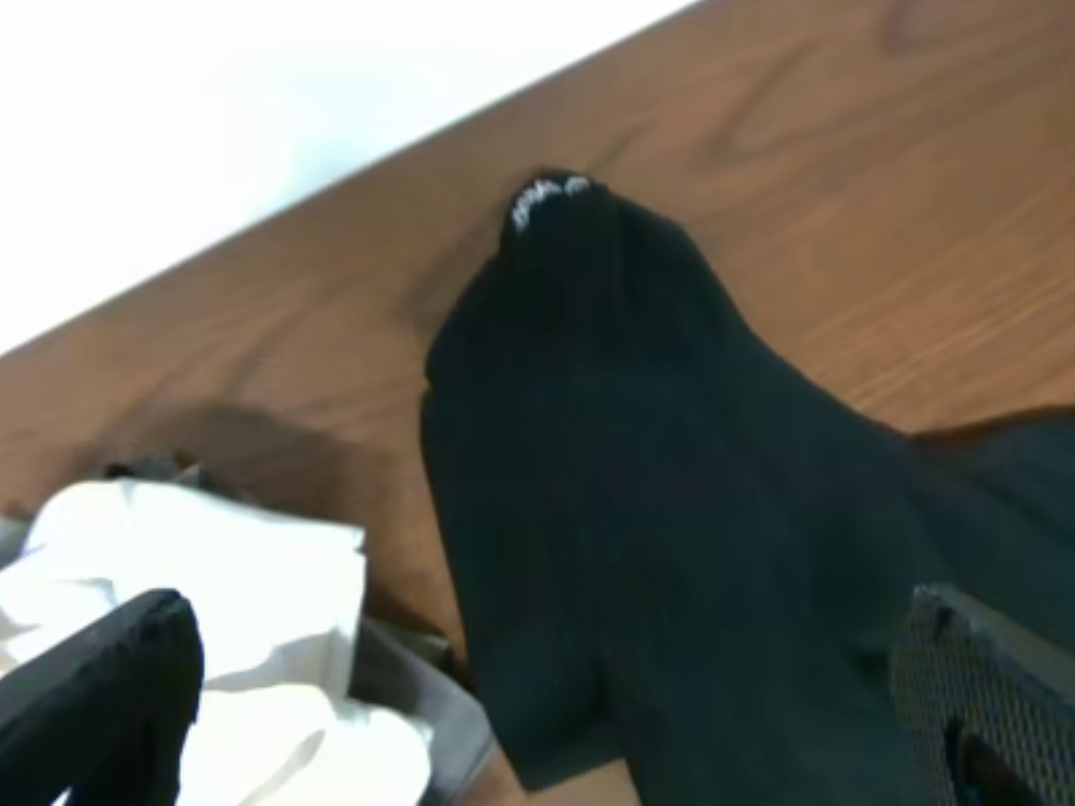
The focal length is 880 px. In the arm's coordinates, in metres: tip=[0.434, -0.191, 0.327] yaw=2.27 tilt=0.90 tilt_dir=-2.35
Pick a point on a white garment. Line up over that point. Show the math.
White garment: pixel (288, 748)
Going straight down, the gripper lands at: (624, 706)
Error right in the picture ~ -0.114 m
Error up in the picture ~ -0.018 m
Picture right, in the arm's axes = (cos(yaw), sin(yaw)) = (cos(2.27), sin(2.27)) = (-0.644, 0.765)
Picture up, in the arm's axes = (-sin(yaw), cos(yaw)) = (-0.765, -0.644)
Move = error right * picture right + error up * picture up = -0.114 * (-0.644, 0.765) + (-0.018) * (-0.765, -0.644) = (0.087, -0.076) m
Target = tip + move = (0.434, -0.191) + (0.087, -0.076) = (0.521, -0.267) m
Length of the move = sqrt(0.087**2 + (-0.076)**2) = 0.116 m
Lined up to begin with (within 0.02 m)? 0.116 >= 0.02, so no
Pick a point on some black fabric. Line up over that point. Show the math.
Black fabric: pixel (700, 527)
Going straight down, the gripper lands at: (624, 706)
Error right in the picture ~ 0.039 m
Error up in the picture ~ 0.080 m
Picture right, in the arm's axes = (cos(yaw), sin(yaw)) = (cos(2.27), sin(2.27)) = (-0.644, 0.765)
Picture up, in the arm's axes = (-sin(yaw), cos(yaw)) = (-0.765, -0.644)
Move = error right * picture right + error up * picture up = 0.039 * (-0.644, 0.765) + 0.080 * (-0.765, -0.644) = (-0.086, -0.022) m
Target = tip + move = (0.434, -0.191) + (-0.086, -0.022) = (0.348, -0.213) m
Length of the move = sqrt((-0.086)**2 + (-0.022)**2) = 0.089 m
Lined up to begin with (within 0.02 m)? 0.089 >= 0.02, so no
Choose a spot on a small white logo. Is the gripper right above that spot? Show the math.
Small white logo: pixel (538, 189)
Going straight down, the gripper lands at: (624, 706)
Error right in the picture ~ -0.042 m
Error up in the picture ~ 0.272 m
Picture right, in the arm's axes = (cos(yaw), sin(yaw)) = (cos(2.27), sin(2.27)) = (-0.644, 0.765)
Picture up, in the arm's axes = (-sin(yaw), cos(yaw)) = (-0.765, -0.644)
Move = error right * picture right + error up * picture up = -0.042 * (-0.644, 0.765) + 0.272 * (-0.765, -0.644) = (-0.181, -0.207) m
Target = tip + move = (0.434, -0.191) + (-0.181, -0.207) = (0.253, -0.398) m
Length of the move = sqrt((-0.181)**2 + (-0.207)**2) = 0.275 m
Lined up (within 0.02 m)? 0.275 >= 0.02, so no
